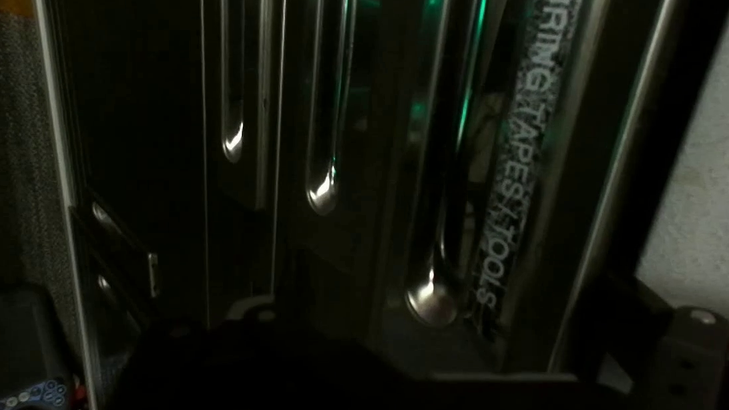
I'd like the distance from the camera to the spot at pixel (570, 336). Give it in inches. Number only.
5.7
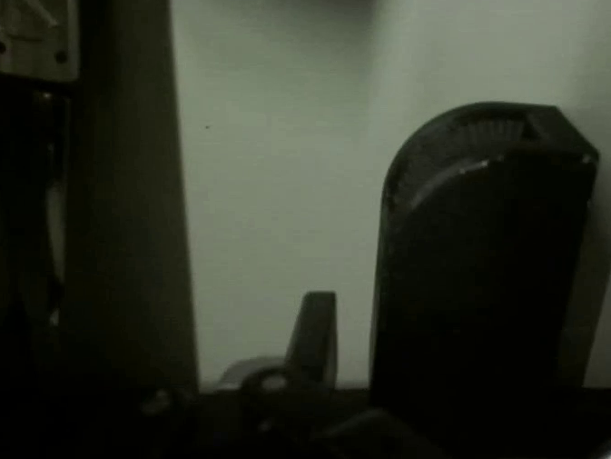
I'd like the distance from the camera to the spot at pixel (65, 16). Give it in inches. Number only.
6.6
